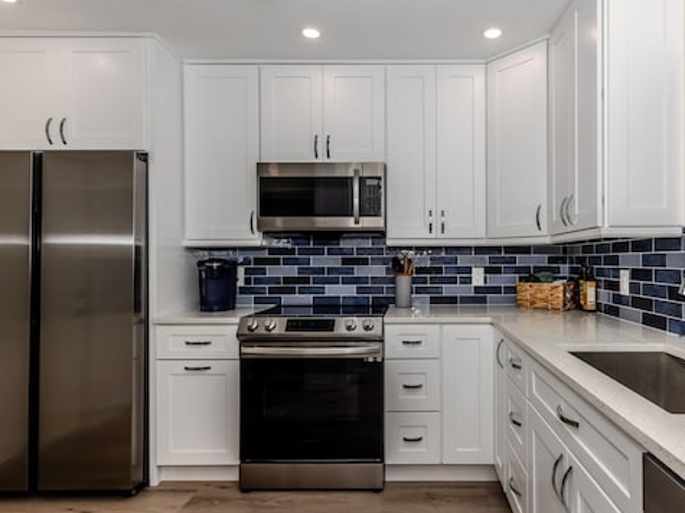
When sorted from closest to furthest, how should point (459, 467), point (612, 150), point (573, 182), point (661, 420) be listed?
point (661, 420), point (612, 150), point (573, 182), point (459, 467)

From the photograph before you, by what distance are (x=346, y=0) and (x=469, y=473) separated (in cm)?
245

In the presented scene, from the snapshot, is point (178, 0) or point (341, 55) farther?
point (341, 55)

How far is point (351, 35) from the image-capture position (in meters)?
2.52

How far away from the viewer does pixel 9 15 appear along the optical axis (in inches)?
97.8

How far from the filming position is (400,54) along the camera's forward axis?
2729mm

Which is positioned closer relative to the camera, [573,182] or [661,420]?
[661,420]

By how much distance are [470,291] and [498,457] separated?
105cm

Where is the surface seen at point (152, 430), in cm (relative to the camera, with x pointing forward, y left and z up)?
(256, 99, -91)

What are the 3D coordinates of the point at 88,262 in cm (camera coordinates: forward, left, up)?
(245, 124, -3)

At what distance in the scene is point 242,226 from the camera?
287 centimetres

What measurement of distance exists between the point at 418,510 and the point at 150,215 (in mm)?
2008

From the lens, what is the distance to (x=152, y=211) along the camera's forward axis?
8.52 feet

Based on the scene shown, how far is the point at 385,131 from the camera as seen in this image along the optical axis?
9.28ft

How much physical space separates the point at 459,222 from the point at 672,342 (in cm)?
137

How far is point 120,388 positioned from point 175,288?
0.63 metres

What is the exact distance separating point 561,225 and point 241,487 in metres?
2.10

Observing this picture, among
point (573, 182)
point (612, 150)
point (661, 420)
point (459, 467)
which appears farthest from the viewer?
point (459, 467)

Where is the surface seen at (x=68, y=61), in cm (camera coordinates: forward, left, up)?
(266, 143, 103)

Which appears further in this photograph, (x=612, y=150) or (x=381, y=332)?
(x=381, y=332)

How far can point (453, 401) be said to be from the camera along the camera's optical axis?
8.07 feet

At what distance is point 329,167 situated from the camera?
2.68 meters

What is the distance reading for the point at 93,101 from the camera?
265 centimetres
